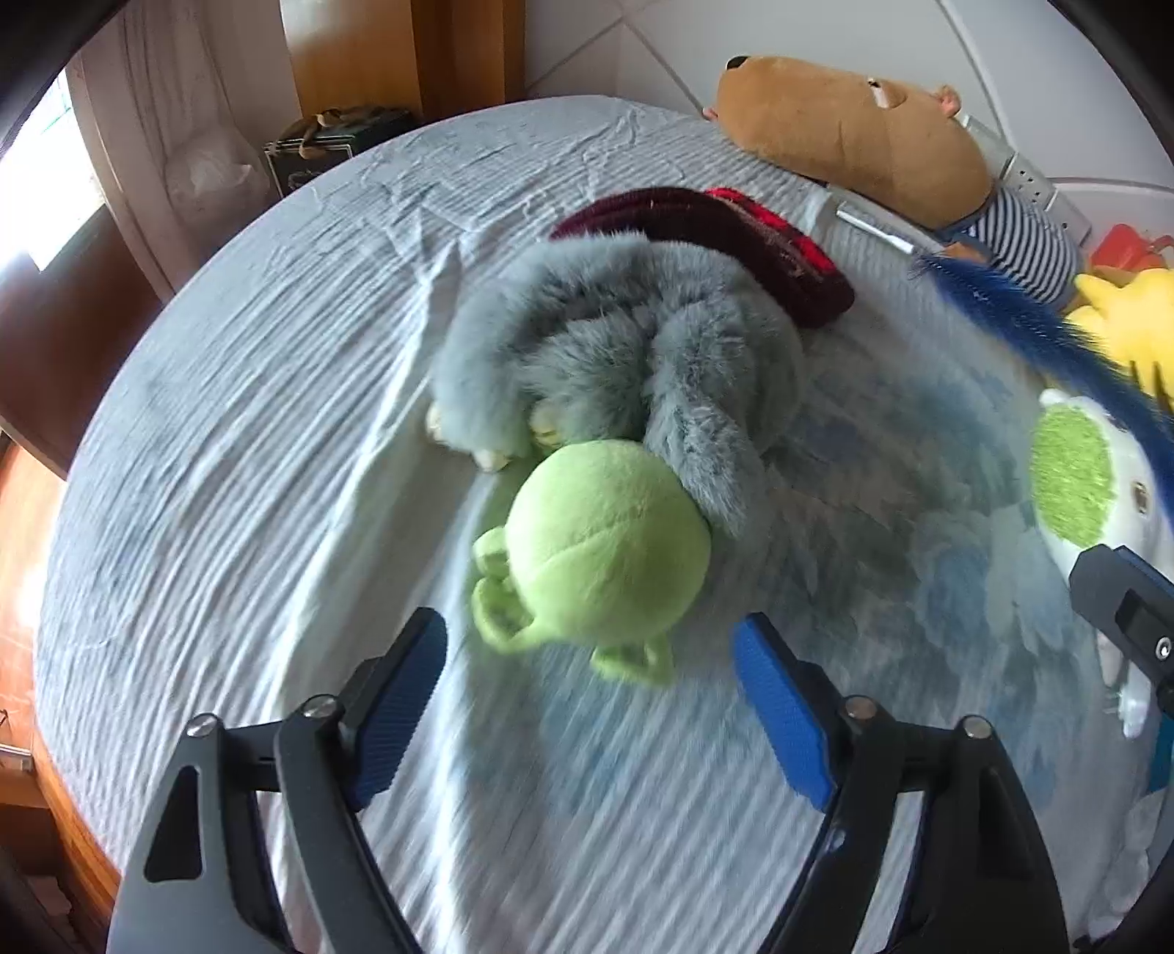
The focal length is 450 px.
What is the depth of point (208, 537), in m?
0.16
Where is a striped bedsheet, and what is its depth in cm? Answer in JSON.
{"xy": [257, 456], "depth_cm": 18.2}
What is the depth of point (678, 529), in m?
0.13
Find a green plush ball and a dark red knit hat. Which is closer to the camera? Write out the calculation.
Green plush ball: pixel (602, 557), depth ≈ 12.4 cm
Dark red knit hat: pixel (734, 235), depth ≈ 18.0 cm
Depths: 12.4 < 18.0
Answer: green plush ball
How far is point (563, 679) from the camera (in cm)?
15.1
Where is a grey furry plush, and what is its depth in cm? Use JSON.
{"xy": [624, 360], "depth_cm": 14.2}
